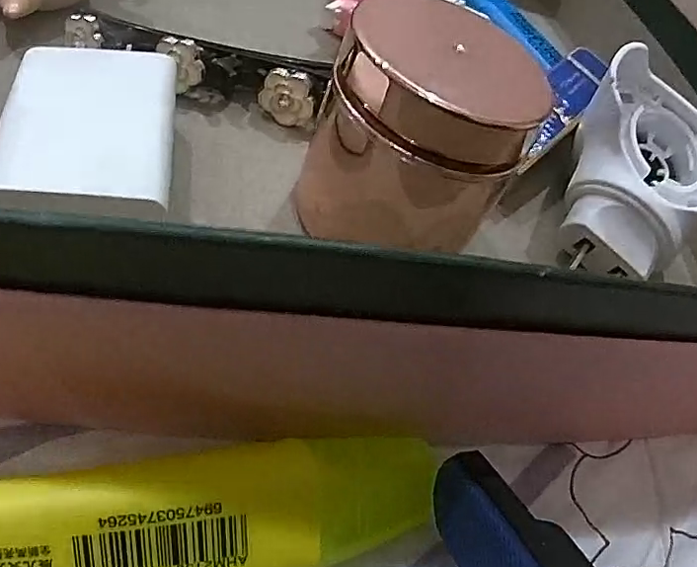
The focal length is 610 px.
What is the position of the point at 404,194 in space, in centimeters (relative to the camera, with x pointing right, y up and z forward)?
(1.2, 1.8, 12.2)

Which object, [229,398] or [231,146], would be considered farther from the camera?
[231,146]

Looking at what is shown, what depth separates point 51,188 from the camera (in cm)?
10.6

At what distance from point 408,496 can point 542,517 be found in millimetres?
40

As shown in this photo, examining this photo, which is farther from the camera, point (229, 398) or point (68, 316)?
point (229, 398)

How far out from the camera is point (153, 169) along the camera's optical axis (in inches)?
4.56

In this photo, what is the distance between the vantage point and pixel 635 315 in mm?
96

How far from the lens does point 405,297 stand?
0.08m

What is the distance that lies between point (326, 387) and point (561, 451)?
76 millimetres

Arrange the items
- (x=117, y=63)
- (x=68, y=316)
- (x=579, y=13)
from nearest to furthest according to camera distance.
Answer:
(x=68, y=316) → (x=117, y=63) → (x=579, y=13)

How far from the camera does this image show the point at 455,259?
80 millimetres

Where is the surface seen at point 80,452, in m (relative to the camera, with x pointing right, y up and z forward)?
(-0.049, -0.032, 0.103)

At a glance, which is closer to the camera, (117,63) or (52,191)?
(52,191)

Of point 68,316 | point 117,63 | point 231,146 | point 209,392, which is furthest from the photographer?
point 231,146

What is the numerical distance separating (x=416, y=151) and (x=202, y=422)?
2.53 inches

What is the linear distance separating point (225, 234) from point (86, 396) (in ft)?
0.15

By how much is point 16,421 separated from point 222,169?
0.08 metres

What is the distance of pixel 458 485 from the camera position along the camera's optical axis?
0.352 feet

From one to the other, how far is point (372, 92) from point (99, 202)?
0.187 feet

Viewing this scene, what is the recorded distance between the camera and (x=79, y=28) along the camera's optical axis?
0.15 metres

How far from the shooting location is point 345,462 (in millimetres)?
107

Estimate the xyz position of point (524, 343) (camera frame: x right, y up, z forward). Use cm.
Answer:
(2.9, -0.9, 9.6)

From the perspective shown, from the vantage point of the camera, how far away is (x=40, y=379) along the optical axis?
88 mm
